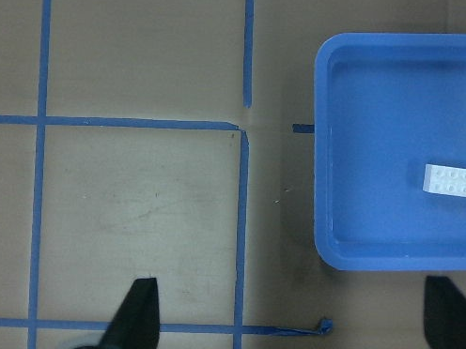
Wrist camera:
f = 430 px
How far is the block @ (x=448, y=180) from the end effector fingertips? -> Around 39.4 cm to the block @ (x=448, y=180).
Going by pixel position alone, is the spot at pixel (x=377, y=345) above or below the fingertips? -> The spot at pixel (x=377, y=345) appears below the fingertips in the picture.
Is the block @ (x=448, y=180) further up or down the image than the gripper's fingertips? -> In the image, the block @ (x=448, y=180) appears further up.
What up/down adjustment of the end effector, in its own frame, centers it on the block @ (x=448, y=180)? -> It's 4.1 cm down in the gripper's frame.
